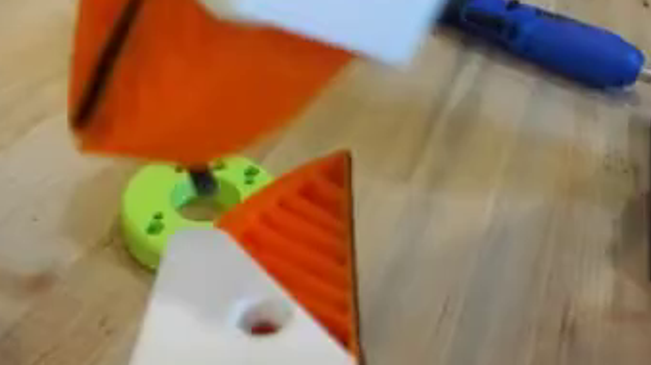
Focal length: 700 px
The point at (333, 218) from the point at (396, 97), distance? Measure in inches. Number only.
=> 16.0
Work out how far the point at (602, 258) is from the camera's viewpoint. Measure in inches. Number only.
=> 16.6
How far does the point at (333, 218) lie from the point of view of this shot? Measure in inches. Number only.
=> 5.3
